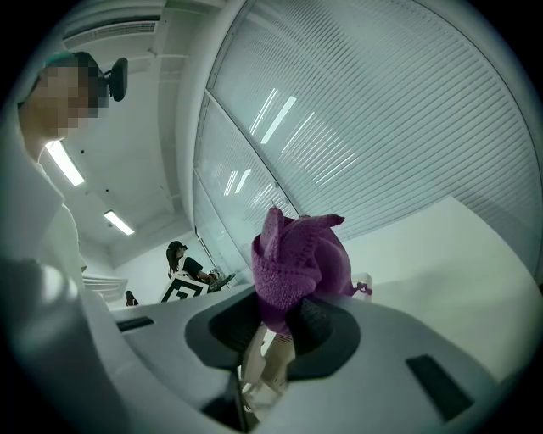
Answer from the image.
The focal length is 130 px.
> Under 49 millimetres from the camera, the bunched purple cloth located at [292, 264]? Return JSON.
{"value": false}
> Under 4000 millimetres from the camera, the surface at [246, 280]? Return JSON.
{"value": true}
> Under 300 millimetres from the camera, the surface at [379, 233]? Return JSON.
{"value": false}
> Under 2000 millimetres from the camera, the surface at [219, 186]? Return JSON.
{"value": true}
